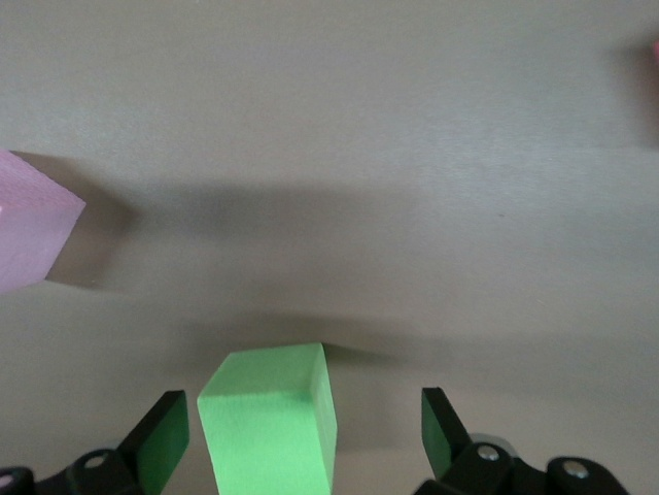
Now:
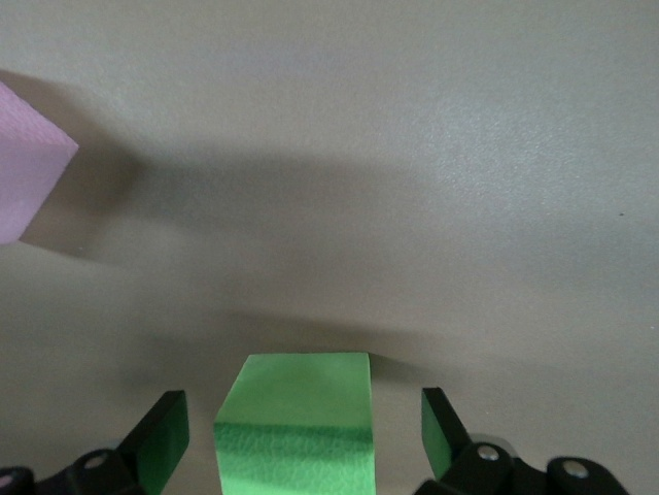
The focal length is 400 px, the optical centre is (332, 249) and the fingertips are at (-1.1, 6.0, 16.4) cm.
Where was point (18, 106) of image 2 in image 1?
[39, 179]
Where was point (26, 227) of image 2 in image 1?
[50, 269]
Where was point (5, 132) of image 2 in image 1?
[32, 201]
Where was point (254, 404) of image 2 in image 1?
[228, 386]
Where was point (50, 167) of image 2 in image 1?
[66, 222]
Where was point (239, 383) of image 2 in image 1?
[219, 373]
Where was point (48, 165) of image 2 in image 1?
[64, 220]
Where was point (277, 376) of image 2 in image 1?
[248, 365]
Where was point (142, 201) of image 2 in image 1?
[138, 240]
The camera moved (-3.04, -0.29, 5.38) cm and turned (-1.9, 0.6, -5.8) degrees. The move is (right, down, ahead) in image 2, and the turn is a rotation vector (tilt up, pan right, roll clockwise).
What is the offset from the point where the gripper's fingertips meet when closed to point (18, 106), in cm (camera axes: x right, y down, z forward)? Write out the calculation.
Match in image 1: (39, 179)
Lens distortion: small
Without the rotation = (39, 179) rotated by (1.9, -0.6, 5.8) degrees = (40, 135)
Disparity in y = 135 - 106 = 29 px
Pixels from centre = 135 - 249 = -114 px
Depth = (focal length · move down - pixels from centre · move ahead) / disparity = (400 · (-0.29) - (-114) · 5.38) / 29 = (-116 - (-613.32)) / 29 = 497.32 / 29 = 17.1 cm
Right of the camera ≈ -13.6 cm
Down from the camera ≈ -6.2 cm
Offset = (right, down, depth) - fingertips = (-13.6, -6.2, 17.1) - (-1.1, 6.0, 16.4) = (-12.5, -12.2, 0.7) cm
If I closed now, would that point be between the fingertips? no
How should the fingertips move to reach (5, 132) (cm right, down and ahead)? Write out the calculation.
Match in image 1: (32, 201)
Lens distortion: small
Without the rotation = (32, 201) rotated by (1.9, -0.6, 5.8) degrees = (31, 156)
Disparity in x = 31 - 5 = 26 px
Pixels from centre = 31 - 332 = -301 px
Depth = (focal length · move right - pixels from centre · move ahead) / disparity = (400 · (-3.04) - (-301) · 5.38) / 26 = (-1216 - (-1619.38)) / 26 = 403.38 / 26 = 15.5 cm
Right of the camera = (x - centre x) · depth / focal length = (5 - 332) · 15.5 / 400 = -12.7 cm
Down from the camera = (y - centre y) · depth / focal length = (132 - 249) · 15.5 / 400 = -4.5 cm
Offset = (right, down, depth) - fingertips = (-12.7, -4.5, 15.5) - (-1.1, 6.0, 16.4) = (-11.6, -10.5, -0.9) cm
If I closed now, would that point be between the fingertips? no
